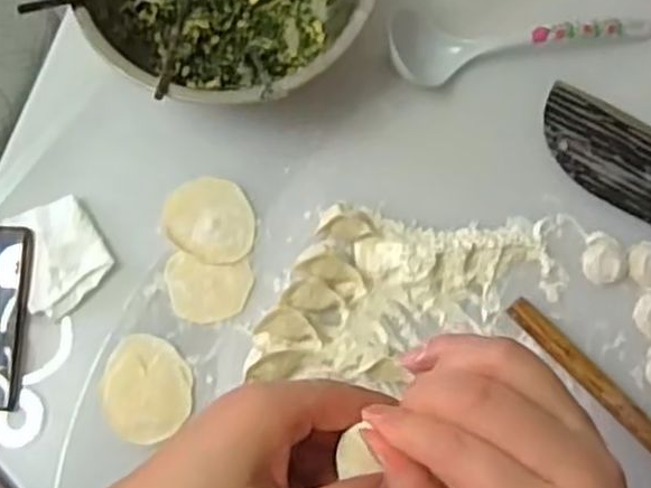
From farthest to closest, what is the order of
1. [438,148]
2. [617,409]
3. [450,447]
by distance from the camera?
1. [438,148]
2. [617,409]
3. [450,447]

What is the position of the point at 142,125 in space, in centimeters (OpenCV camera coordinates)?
(-17.1, -11.0, 76.2)

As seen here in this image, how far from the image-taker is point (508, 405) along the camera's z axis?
0.284 metres

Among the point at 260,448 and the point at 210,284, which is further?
the point at 210,284

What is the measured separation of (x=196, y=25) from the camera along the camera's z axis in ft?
2.542

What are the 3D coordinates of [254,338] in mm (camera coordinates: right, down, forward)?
(-62, 82, 716)

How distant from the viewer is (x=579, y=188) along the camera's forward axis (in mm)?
766

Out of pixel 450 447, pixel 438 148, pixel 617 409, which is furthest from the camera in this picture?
pixel 438 148

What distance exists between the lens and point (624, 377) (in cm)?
73.2

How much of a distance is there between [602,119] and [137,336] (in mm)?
478

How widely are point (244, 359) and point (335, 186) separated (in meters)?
0.180

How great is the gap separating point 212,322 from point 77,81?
26.7 cm

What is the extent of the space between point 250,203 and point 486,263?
0.223 metres

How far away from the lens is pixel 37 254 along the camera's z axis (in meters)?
0.741

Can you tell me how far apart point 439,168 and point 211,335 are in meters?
0.262

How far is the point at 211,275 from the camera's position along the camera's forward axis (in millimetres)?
744

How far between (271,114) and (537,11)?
270mm

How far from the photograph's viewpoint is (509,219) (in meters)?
0.760

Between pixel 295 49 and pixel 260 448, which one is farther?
pixel 295 49

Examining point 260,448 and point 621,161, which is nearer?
point 260,448

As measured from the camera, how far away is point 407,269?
0.733 metres

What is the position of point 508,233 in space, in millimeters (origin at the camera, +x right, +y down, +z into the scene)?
(166, -10, 754)

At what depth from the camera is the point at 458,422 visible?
28.6 centimetres
